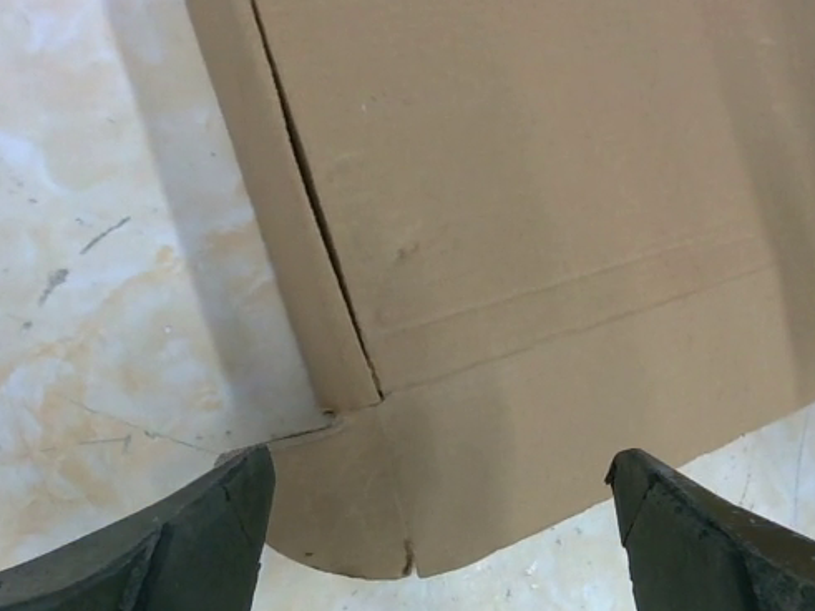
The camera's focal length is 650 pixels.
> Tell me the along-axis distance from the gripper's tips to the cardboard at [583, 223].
9.7 centimeters
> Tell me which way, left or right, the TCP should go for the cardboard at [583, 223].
right
